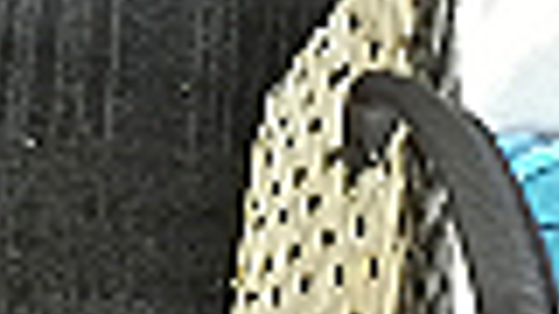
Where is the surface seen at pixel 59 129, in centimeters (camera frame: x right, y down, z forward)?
(-9.7, -1.2, 29.9)

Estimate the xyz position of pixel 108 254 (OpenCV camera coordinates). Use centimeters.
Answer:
(-7.7, 4.5, 29.6)

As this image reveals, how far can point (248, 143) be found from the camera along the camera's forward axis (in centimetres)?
33.0

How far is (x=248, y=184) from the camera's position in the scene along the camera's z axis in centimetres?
32.6

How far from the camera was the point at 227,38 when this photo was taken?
338mm

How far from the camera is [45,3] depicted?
0.308 metres

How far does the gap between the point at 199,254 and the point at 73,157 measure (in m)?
0.072

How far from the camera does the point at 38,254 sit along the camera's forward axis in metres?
0.286

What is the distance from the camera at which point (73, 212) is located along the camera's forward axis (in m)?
0.294

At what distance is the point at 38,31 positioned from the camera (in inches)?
11.97

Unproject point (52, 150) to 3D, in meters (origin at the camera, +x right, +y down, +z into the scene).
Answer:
(-0.099, -0.002, 0.296)

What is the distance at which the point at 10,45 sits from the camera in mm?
299

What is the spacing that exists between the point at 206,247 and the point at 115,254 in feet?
0.137

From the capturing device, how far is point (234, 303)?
0.311 m

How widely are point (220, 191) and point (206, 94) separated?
0.050 m

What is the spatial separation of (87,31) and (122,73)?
0.024m

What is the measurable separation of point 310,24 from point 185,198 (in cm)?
12.1
